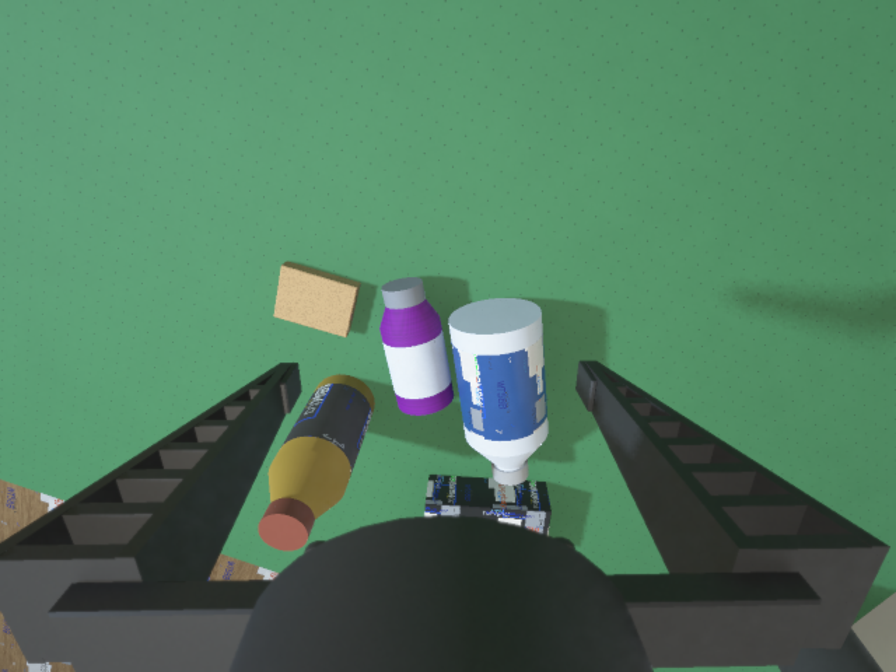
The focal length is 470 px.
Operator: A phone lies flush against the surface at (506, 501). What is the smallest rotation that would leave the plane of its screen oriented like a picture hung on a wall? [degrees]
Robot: 1°.
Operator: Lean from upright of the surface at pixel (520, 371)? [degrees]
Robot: 65°.
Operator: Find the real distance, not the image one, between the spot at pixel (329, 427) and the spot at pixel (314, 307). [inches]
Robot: 3.6 inches.
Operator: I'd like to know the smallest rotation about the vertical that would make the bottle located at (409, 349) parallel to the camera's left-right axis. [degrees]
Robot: 81°.
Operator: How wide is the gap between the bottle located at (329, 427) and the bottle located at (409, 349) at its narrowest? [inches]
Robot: 1.1 inches.
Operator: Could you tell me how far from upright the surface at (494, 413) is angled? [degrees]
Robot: 78°.
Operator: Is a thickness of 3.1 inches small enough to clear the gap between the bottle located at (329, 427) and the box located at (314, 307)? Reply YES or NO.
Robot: NO.
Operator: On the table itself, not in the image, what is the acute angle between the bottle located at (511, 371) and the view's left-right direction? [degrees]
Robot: 82°.
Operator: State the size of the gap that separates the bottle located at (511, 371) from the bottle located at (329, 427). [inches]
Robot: 3.0 inches.
